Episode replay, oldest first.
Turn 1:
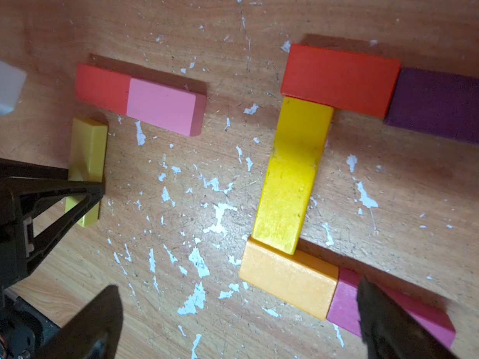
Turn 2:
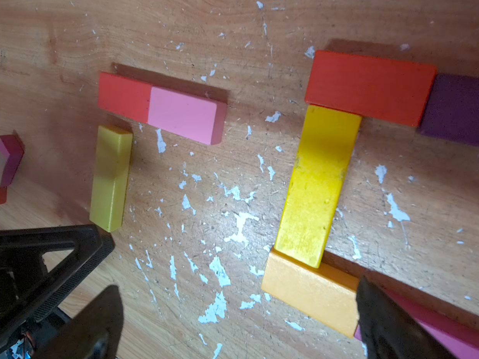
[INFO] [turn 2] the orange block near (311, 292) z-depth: 16.2 cm
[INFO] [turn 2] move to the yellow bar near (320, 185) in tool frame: 4.7 cm to the right, 0.2 cm up, 6.7 cm forward
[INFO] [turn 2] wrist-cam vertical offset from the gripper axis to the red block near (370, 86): 5.5 cm up
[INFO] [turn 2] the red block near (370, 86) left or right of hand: right
